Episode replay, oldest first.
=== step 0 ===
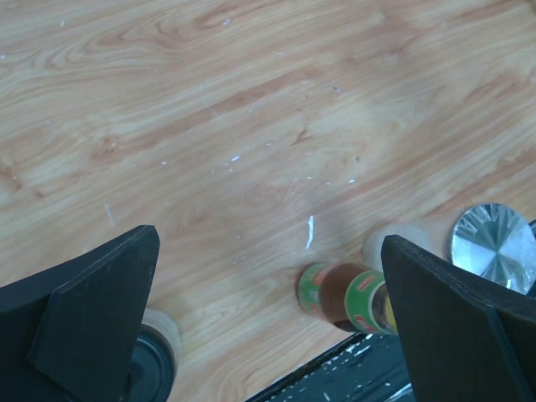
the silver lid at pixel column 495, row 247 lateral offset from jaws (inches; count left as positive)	-6.0
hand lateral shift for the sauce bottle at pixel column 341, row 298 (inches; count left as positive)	-2.0
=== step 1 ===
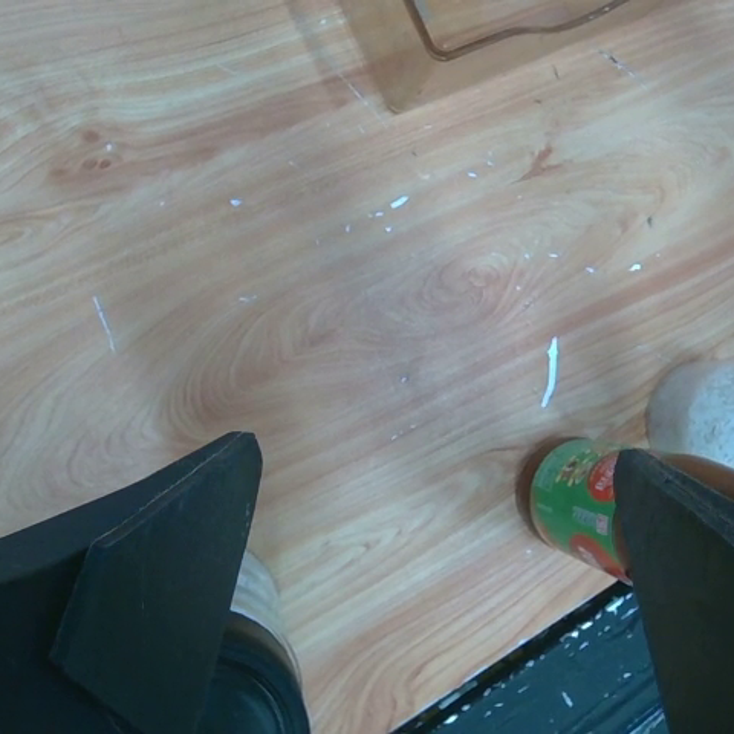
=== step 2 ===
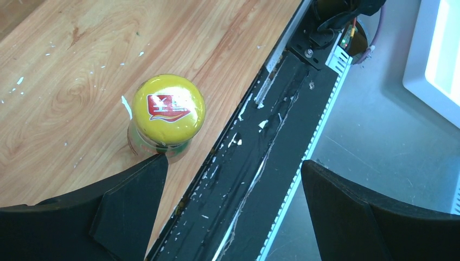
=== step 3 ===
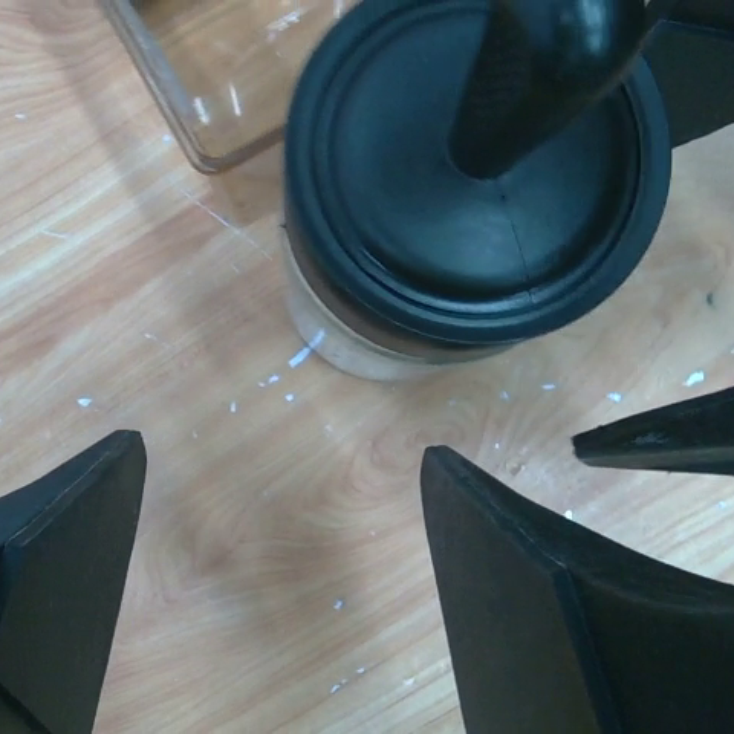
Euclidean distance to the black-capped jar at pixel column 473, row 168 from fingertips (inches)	3.0
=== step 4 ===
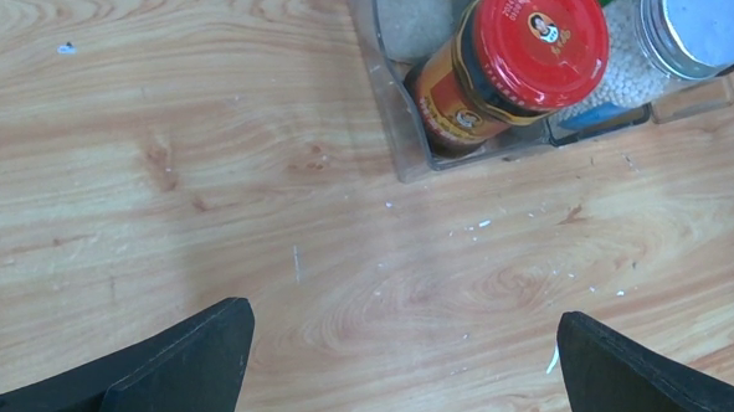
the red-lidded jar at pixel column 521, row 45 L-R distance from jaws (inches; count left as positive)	-1.9
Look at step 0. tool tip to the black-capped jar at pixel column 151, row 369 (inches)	6.4
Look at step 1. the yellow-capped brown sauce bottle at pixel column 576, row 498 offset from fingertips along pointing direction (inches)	1.9
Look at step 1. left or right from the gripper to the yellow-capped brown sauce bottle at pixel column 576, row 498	right
